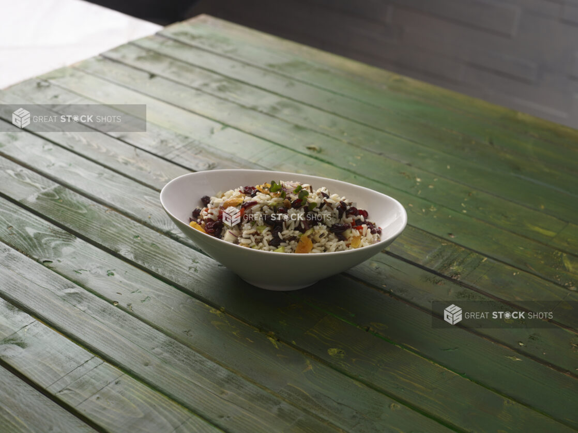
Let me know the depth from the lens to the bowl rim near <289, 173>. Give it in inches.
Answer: 35.5 in.
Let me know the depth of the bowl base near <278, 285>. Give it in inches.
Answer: 33.2 in.
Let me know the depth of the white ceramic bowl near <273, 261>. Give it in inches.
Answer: 31.0 in.
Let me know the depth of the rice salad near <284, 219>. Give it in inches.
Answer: 32.0 in.
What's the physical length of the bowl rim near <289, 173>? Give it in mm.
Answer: My estimate is 229 mm.
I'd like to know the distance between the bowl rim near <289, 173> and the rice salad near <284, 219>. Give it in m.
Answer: About 0.098 m apart.
